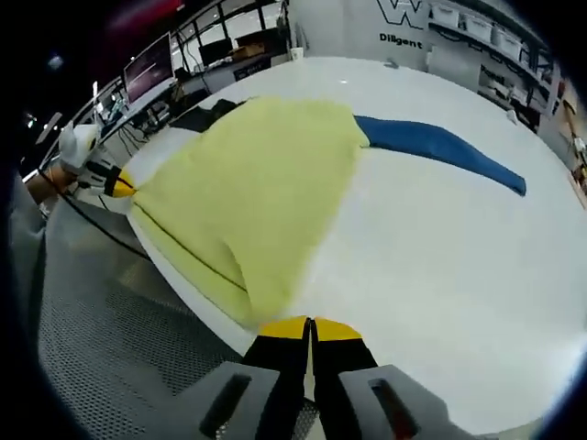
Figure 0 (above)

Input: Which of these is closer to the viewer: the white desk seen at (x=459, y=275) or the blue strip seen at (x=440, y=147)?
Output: the white desk
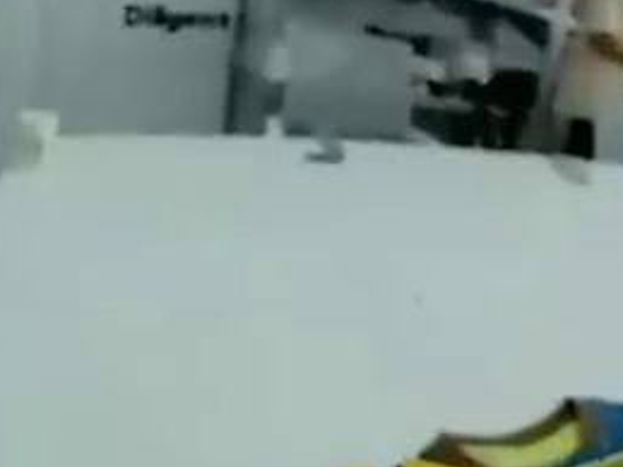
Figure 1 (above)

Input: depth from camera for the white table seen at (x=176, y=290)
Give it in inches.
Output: about 18.3 in
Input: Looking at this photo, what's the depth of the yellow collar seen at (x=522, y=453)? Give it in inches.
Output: about 12.1 in
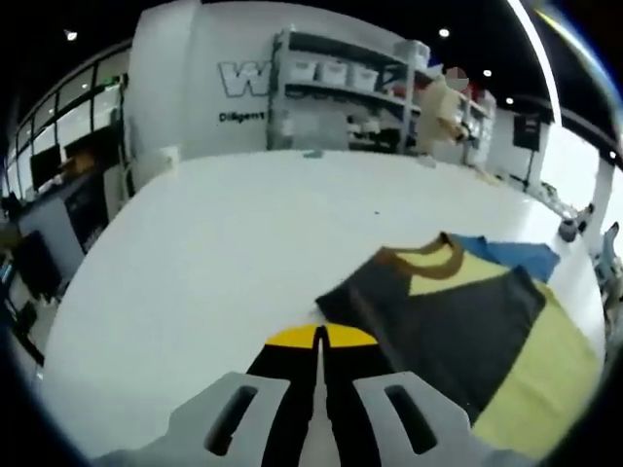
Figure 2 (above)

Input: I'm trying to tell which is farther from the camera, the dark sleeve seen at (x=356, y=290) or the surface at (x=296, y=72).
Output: the surface at (x=296, y=72)
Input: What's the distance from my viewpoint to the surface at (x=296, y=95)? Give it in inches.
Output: about 81.2 in
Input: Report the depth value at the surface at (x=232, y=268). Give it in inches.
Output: about 7.9 in
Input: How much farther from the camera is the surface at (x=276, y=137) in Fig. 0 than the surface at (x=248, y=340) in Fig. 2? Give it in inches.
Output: 5.0 in
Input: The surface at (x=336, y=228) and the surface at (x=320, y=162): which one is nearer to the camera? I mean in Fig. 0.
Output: the surface at (x=336, y=228)
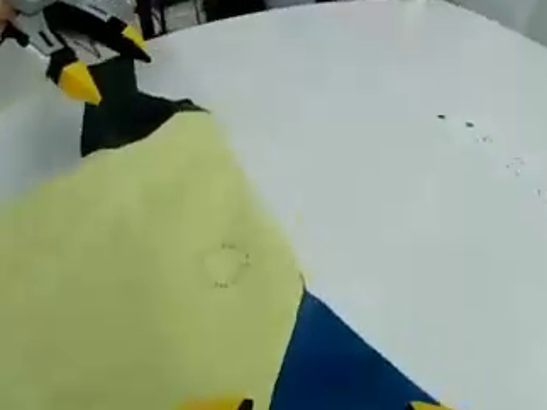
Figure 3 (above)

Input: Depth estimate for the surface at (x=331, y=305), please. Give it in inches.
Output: about 8.3 in
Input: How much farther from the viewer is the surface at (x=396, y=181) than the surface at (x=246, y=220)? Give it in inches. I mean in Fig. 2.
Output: about 9.7 in
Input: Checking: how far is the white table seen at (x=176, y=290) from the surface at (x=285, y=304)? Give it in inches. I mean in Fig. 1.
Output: about 4.0 in
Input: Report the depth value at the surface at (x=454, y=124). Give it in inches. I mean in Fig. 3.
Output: about 13.9 in
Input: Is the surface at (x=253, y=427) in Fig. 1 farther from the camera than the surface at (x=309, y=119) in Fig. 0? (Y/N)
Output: Y
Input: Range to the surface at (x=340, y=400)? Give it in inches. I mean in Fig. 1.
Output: about 14.0 in
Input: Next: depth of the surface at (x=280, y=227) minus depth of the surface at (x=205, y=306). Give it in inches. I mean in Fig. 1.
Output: about 6.9 in
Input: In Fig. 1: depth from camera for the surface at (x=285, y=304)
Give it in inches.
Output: about 18.3 in
